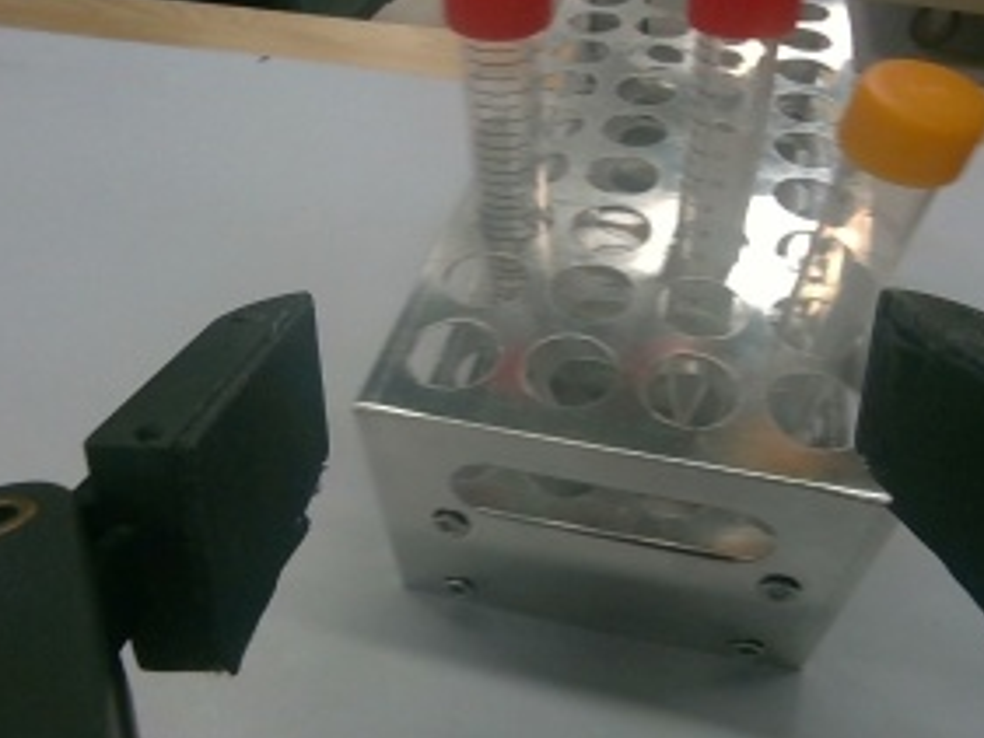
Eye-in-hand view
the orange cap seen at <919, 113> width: 2.0 centimetres.
